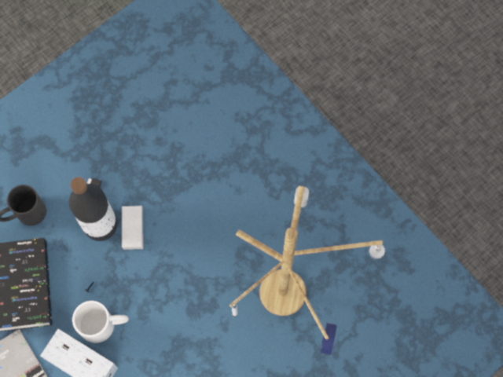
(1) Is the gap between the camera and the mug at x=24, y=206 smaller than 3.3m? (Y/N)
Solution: Y
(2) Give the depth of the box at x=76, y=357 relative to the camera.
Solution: about 2.08m
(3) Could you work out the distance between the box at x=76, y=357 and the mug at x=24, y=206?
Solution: about 0.38m
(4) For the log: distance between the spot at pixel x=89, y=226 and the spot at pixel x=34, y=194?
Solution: about 0.19m
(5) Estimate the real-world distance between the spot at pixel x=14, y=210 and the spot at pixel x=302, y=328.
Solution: about 0.68m
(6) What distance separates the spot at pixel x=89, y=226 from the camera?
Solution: about 2.11m
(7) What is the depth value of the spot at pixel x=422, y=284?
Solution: about 2.20m
